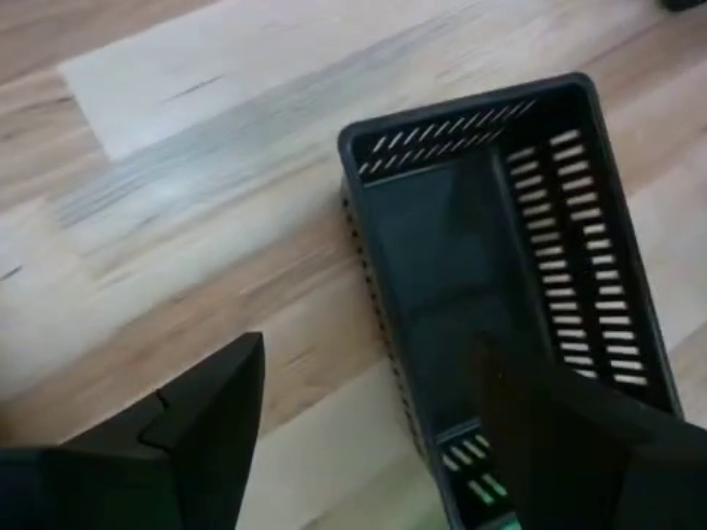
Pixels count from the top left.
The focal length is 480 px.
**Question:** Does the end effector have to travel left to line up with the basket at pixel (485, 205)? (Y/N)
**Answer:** N

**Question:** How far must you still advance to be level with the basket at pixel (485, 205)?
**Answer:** 5.5 in

